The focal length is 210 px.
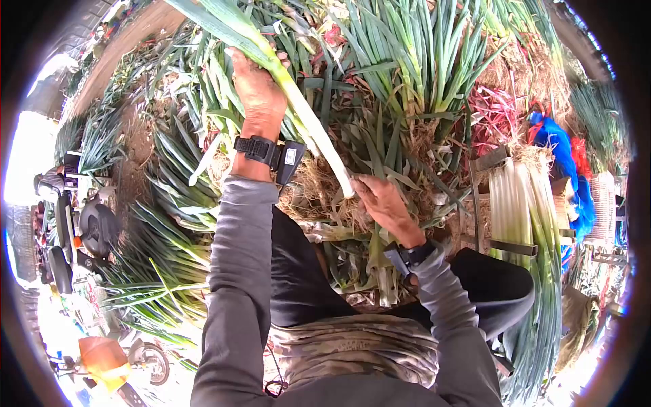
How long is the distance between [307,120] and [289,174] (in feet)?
0.340

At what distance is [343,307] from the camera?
18.17 inches

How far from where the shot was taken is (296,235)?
0.394m

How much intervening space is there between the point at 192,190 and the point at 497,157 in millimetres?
1113

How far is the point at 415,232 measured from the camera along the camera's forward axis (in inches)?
13.67

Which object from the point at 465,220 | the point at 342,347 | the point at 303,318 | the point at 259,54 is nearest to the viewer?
the point at 259,54

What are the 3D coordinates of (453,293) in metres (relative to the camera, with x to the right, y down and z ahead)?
(0.230, 0.148, 0.297)

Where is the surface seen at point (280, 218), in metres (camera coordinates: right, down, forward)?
(-0.078, 0.015, 0.370)

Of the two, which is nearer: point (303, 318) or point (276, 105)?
point (276, 105)

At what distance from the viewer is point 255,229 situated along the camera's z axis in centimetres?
29.7

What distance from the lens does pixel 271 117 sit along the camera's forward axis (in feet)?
0.928

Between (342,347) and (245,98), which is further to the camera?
(342,347)

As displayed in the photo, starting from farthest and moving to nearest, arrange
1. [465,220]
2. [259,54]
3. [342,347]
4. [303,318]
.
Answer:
[465,220], [303,318], [342,347], [259,54]

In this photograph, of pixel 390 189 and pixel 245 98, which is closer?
pixel 245 98

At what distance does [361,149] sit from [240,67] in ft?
1.807

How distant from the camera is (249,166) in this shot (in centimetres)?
28.2

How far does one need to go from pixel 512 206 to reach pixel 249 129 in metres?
0.663

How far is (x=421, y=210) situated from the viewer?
0.684 m

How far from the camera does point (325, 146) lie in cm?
37.3

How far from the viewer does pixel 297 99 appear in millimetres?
311

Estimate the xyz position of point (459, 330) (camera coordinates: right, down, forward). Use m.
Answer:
(0.228, 0.204, 0.252)

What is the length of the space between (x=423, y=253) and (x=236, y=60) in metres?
0.443

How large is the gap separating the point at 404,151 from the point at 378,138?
10.1 centimetres
